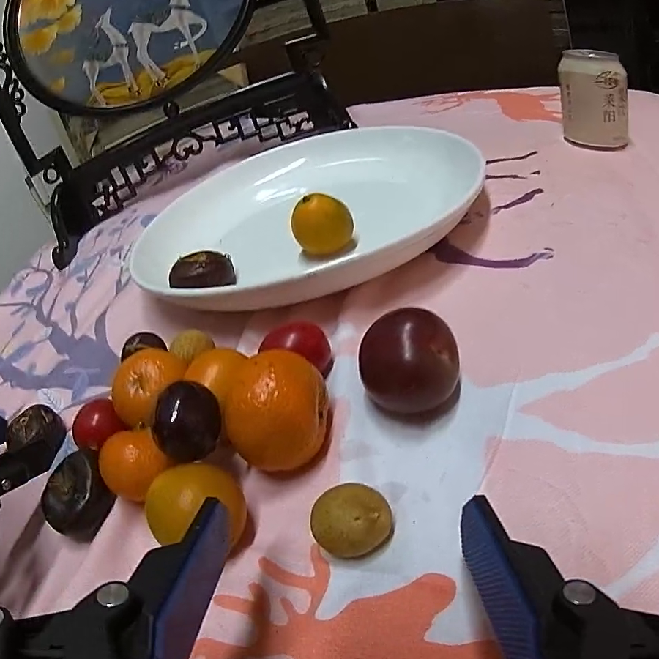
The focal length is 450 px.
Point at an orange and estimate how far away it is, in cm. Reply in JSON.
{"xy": [277, 399], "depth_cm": 15.5}
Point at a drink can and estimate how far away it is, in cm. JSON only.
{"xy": [594, 92], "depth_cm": 27.8}
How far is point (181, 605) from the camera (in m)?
0.077
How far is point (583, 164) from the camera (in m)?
0.298
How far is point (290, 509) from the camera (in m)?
0.164
